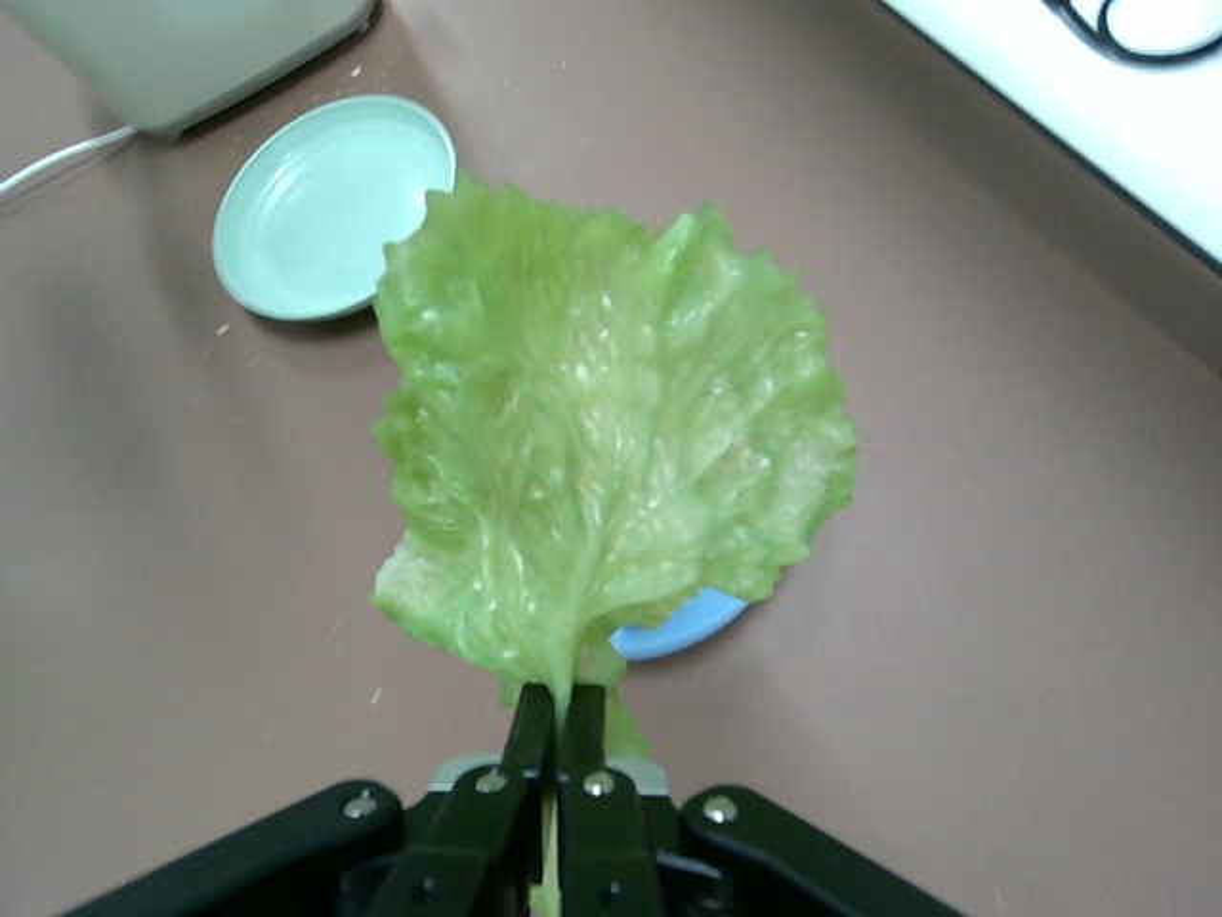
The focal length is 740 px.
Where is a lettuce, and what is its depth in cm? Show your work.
Pixel: (617, 430)
Edge pixels: (380, 441), (853, 444)
Span in the image = sqrt((853 - 380)^2 + (444 - 441)^2) = 473 px
True span ≈ 9.5 cm
Distance from the camera = focal length * true span / span in the image = 740 * 9.5 / 473 = 14.9 cm
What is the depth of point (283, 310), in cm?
52.6
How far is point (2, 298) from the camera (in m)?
0.629
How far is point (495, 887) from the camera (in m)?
0.097
